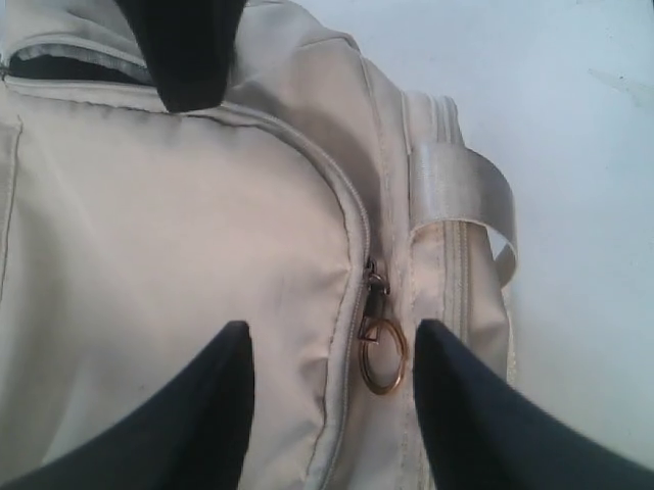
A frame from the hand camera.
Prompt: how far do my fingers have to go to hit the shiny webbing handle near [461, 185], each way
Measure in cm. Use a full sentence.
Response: The displacement from the fingertips to the shiny webbing handle near [461, 185] in the end-effector frame is 5.3 centimeters to the right, 1.5 centimeters up and 9.5 centimeters forward.

